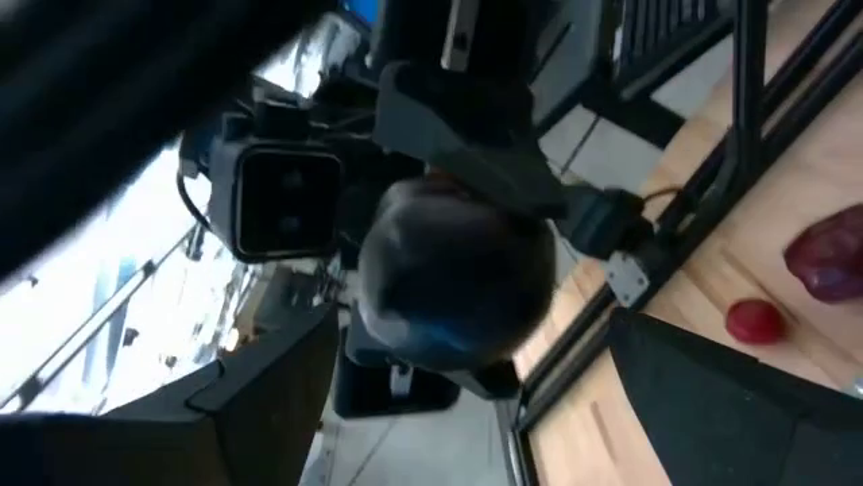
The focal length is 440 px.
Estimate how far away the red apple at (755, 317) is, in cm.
41.0
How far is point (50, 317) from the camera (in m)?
3.116
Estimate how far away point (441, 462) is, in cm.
279.1
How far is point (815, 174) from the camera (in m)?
0.437
